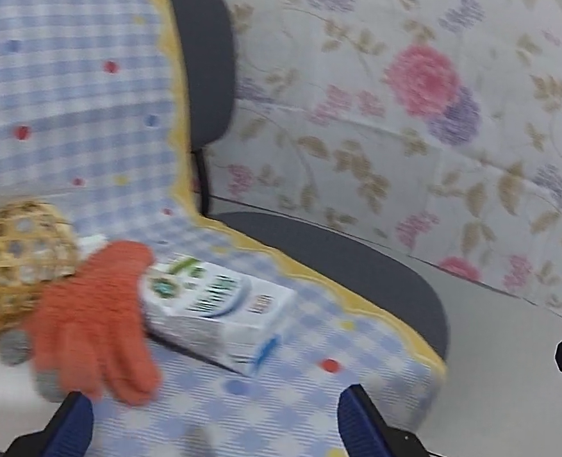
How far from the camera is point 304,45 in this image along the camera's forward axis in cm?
58.4

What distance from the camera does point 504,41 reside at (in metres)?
0.471

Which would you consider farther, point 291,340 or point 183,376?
point 291,340

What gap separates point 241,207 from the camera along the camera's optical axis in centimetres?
71.3

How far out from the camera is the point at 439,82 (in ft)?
1.741

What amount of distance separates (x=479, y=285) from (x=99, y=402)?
59.8 centimetres

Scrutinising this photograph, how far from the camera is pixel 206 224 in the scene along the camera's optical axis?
48.7 centimetres

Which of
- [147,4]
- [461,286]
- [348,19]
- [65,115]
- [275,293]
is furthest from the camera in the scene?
[461,286]

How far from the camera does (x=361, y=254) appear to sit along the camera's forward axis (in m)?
0.446

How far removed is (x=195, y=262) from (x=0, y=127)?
0.244 m

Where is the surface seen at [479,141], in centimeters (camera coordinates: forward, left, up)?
(53.6, -30.2, 14.0)

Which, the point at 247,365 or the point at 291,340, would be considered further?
the point at 291,340

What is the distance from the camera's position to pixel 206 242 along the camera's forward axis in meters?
0.440

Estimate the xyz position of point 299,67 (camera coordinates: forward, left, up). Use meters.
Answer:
(0.599, -0.037, 0.259)

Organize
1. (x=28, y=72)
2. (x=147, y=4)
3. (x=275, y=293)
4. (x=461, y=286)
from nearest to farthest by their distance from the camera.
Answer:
(x=275, y=293), (x=28, y=72), (x=147, y=4), (x=461, y=286)

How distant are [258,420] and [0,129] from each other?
0.355 metres

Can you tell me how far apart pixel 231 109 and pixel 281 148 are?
0.448ft

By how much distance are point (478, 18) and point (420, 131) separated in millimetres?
211

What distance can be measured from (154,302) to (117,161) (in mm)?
242

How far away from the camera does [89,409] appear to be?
0.096 meters

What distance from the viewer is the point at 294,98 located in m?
0.619

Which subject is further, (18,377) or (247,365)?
(247,365)

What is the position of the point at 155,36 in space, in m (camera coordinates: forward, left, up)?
(0.435, 0.143, 0.245)
